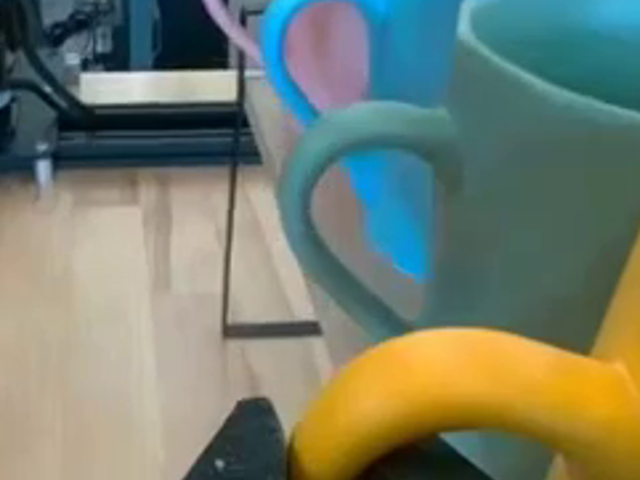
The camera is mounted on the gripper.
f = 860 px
Between the green mug located at (628, 120) and point (219, 171), the more distant from the lens is point (219, 171).
Seen from the camera, point (442, 51) lies further off than point (585, 420) by about 142 millimeters.
From point (585, 420) to the green mug located at (628, 120) it is 67 millimeters.
The distance between the lens and point (14, 367) is 429 millimeters.
